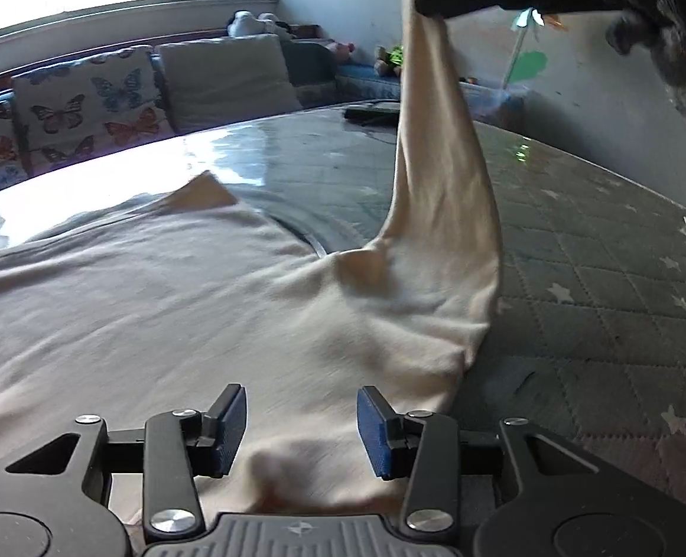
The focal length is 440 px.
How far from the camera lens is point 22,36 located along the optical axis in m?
1.648

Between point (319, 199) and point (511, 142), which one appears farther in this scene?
point (511, 142)

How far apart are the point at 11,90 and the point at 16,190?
1484mm

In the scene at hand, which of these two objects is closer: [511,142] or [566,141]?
[511,142]

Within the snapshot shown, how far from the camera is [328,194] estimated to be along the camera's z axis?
412 mm

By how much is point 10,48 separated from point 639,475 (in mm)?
2776

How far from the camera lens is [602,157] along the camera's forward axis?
142.2cm

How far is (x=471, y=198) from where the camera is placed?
0.243 metres

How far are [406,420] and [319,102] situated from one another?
224.2 centimetres

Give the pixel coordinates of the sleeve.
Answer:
[441,158]

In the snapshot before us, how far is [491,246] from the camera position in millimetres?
244

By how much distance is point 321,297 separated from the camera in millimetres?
270

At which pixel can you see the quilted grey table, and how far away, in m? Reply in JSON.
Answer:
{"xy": [624, 323], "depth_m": 0.261}

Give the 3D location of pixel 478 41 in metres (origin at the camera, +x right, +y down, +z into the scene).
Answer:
(0.622, -1.048, 1.680)

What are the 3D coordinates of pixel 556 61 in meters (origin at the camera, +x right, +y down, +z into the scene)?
(0.841, -0.830, 1.399)

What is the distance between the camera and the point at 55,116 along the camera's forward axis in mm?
1355

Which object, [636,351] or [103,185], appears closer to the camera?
[636,351]

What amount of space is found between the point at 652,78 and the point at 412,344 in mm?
1608

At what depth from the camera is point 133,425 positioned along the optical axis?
0.179 meters
